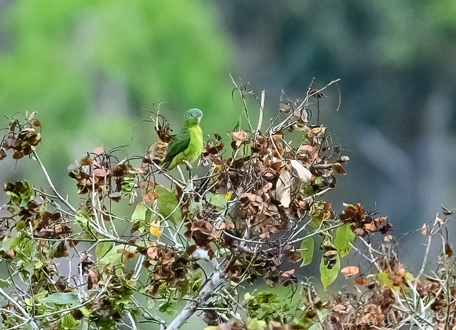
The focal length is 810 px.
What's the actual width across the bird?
6 centimeters

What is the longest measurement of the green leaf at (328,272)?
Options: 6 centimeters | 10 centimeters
6 centimeters

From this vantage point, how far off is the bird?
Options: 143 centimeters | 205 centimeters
143 centimeters

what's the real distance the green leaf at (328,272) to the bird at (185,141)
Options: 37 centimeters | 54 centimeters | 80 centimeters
37 centimeters

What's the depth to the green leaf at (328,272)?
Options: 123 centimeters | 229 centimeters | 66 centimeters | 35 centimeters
123 centimeters

